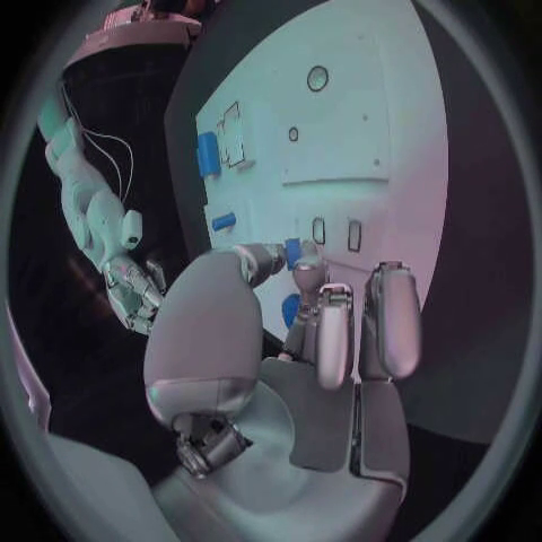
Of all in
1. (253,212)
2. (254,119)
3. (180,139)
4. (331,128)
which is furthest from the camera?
(180,139)

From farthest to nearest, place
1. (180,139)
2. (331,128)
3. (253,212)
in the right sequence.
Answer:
1. (180,139)
2. (253,212)
3. (331,128)

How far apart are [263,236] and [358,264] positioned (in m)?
0.131

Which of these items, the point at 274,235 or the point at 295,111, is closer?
the point at 295,111

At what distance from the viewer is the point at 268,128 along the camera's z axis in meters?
0.151

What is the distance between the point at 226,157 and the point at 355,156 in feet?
0.603

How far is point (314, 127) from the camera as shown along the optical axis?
0.116 meters

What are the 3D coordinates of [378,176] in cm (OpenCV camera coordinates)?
(8.5, -5.9, 9.6)

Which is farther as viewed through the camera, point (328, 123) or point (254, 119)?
point (254, 119)

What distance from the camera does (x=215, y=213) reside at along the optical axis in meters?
0.281

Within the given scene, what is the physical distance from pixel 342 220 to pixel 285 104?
0.116 metres

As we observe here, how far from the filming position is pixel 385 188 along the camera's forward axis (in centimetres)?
9.8

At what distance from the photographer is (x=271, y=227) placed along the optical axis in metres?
0.200

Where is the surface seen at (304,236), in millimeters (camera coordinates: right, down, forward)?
(35, -29, 167)

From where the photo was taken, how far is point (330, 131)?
10.8cm

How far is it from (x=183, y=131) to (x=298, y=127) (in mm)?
375

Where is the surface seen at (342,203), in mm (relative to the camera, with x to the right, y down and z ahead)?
(65, -48, 127)

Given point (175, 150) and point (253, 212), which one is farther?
point (175, 150)

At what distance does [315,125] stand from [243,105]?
10.3cm

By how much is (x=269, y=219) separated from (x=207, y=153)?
152 mm

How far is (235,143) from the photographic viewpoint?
0.174 m

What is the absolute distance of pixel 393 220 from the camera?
3.98 inches

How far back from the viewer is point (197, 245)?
1.492ft
